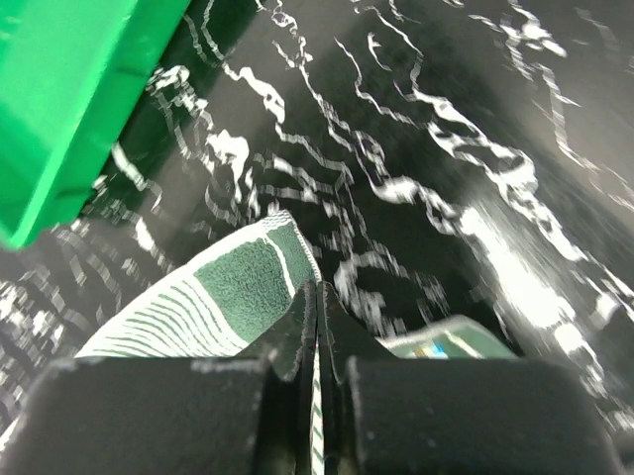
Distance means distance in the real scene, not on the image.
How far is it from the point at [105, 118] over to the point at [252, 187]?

0.132 metres

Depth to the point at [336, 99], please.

0.283 metres

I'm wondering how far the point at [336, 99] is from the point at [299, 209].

0.087 metres

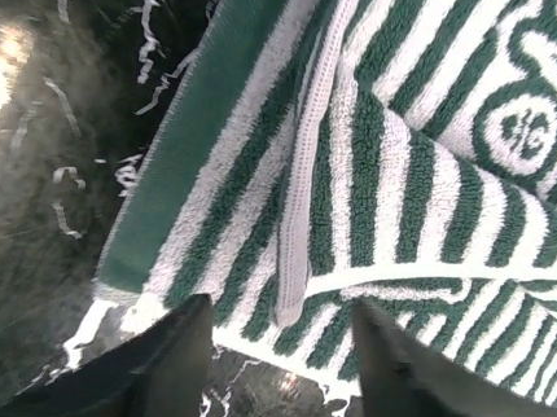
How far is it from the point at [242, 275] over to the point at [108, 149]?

0.061 metres

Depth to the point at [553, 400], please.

0.252 metres

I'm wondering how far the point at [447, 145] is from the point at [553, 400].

0.165 metres

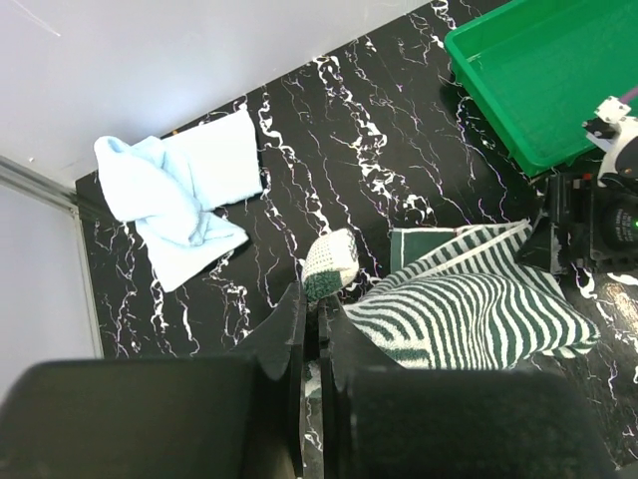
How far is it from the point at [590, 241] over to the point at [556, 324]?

0.086 metres

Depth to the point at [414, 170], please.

0.572 metres

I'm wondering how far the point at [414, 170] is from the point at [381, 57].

0.217 metres

